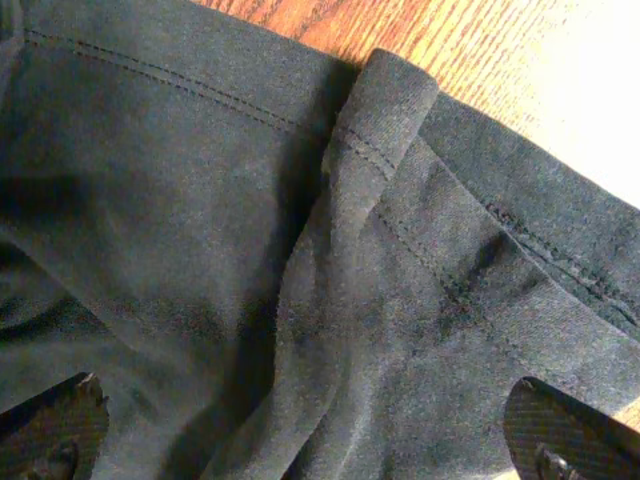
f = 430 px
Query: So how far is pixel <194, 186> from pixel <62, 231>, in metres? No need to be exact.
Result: Approximately 0.05 metres.
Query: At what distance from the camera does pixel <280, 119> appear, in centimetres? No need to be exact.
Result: Approximately 13 centimetres.
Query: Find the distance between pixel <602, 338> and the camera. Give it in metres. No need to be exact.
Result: Approximately 0.13 metres.
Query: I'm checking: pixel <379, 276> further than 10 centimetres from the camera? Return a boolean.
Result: True
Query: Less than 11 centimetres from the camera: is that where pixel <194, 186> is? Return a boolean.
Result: False
